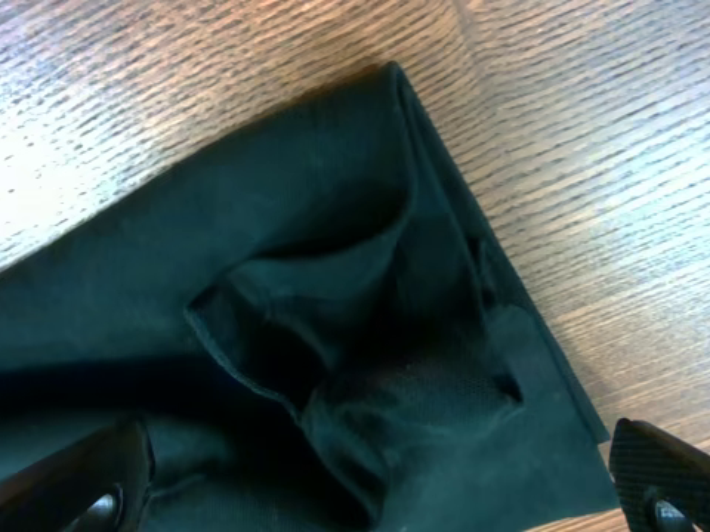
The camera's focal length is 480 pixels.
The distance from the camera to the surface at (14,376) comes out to 15.0 cm.
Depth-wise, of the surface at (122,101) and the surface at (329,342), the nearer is the surface at (122,101).
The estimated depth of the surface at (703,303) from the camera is 15.2 cm.
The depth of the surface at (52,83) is 11.5 cm.
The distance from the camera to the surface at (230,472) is 16.5 cm.
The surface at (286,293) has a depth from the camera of 13.7 cm.
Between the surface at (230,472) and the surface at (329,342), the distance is 6.1 cm.
